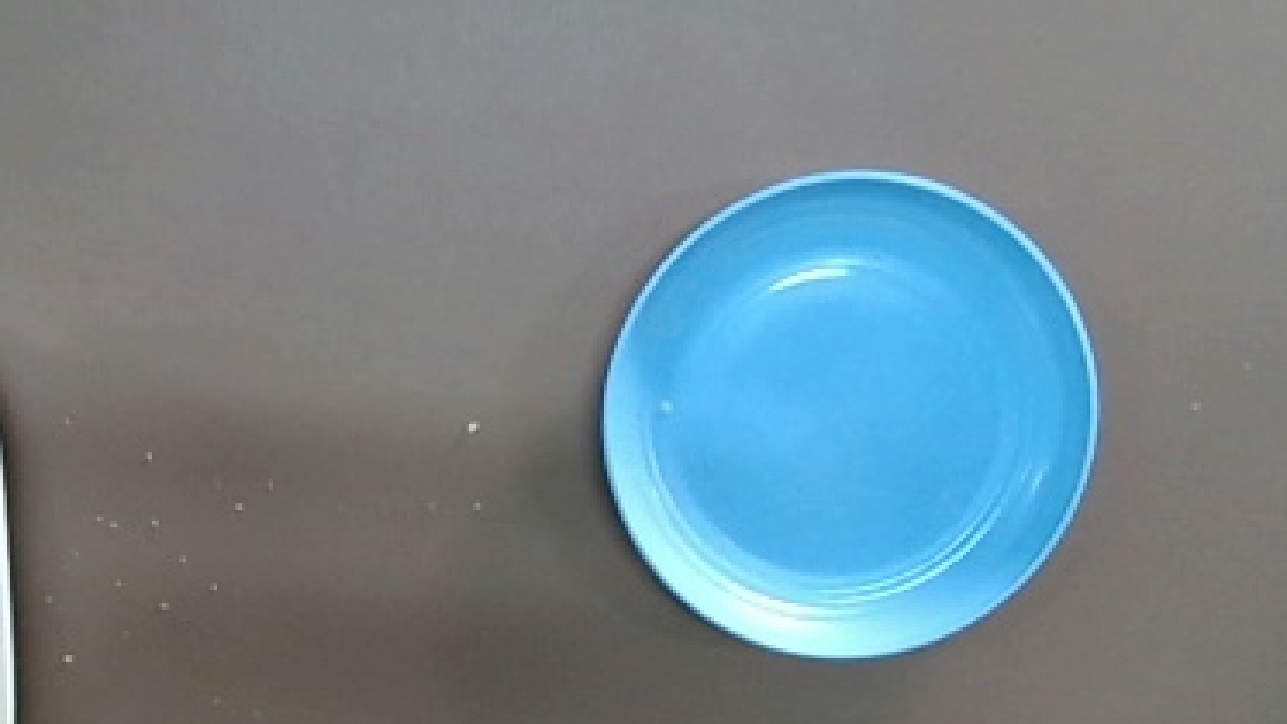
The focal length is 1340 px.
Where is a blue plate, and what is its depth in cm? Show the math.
Location: (857, 374)
Opposite edges: (605, 415), (1095, 415)
Size in the image = 1095 − 605 = 490 px
True size ≈ 19.6 cm
Depth = focal length × true size ÷ size in the image = 1340 × 19.6 ÷ 490 = 53.6 cm
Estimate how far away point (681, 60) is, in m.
0.541
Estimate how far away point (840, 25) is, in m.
0.540
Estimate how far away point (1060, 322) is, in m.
0.531
